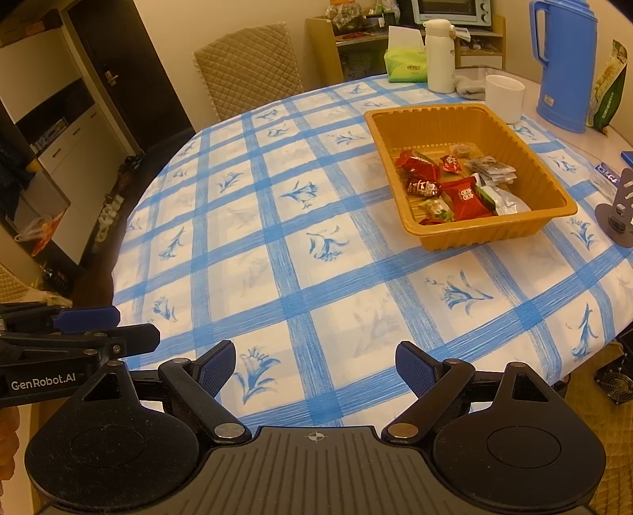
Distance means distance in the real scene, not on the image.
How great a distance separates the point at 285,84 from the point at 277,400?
132.2 centimetres

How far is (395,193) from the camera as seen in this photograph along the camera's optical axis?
11.49 inches

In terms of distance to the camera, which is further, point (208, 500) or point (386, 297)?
point (386, 297)

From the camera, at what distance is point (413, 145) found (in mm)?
436

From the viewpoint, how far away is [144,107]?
7.768ft

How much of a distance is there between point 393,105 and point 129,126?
3202 millimetres

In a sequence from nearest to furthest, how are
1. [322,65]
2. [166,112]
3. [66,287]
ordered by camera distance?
1. [322,65]
2. [66,287]
3. [166,112]

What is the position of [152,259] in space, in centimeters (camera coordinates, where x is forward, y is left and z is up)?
(42.8, 26.4, 2.3)

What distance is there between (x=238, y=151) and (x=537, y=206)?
1.777 feet

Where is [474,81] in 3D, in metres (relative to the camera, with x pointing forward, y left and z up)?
(0.519, -0.379, 0.457)

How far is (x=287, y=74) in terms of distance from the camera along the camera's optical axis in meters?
1.11

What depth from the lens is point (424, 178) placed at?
0.38m

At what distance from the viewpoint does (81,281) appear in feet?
5.50

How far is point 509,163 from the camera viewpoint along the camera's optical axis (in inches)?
13.24

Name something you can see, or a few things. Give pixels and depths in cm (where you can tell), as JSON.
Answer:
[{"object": "checked bench", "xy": [301, 277], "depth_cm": 33.8}, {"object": "orange tray", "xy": [467, 238]}]

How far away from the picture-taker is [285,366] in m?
0.28

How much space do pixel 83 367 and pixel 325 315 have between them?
9.10 inches

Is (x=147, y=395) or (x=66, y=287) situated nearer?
(x=147, y=395)
